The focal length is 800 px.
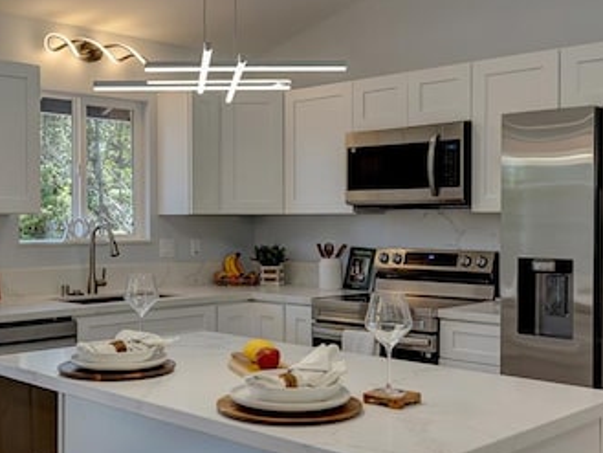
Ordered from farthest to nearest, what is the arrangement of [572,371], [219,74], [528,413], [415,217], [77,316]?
[415,217]
[77,316]
[572,371]
[219,74]
[528,413]

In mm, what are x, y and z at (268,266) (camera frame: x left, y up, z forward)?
(219, -265, 5281)

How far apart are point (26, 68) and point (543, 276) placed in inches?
106

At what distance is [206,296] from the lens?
4.55 m

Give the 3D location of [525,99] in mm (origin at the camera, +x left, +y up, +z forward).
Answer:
(-1050, 596, 3842)

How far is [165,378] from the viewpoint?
2163 millimetres

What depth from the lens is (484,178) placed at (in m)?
4.05

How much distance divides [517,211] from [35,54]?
274 cm

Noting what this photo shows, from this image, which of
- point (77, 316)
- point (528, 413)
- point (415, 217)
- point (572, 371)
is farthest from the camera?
point (415, 217)

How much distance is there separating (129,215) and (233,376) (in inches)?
118

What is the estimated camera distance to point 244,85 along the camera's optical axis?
102 inches

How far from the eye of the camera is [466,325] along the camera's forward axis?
12.4 ft

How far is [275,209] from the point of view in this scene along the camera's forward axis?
4.95 meters

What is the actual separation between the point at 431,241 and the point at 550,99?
1.22 metres

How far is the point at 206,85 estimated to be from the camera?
97.4 inches

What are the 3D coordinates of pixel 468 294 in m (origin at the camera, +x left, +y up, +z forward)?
(-0.90, -0.37, 4.39)

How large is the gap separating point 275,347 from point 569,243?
147 centimetres

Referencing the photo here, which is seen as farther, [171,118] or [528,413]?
[171,118]

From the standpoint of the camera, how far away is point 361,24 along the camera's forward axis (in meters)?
4.97

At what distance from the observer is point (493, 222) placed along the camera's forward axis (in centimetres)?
440

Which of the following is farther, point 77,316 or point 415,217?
point 415,217

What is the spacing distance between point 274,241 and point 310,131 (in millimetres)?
1025

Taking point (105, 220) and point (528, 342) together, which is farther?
point (105, 220)
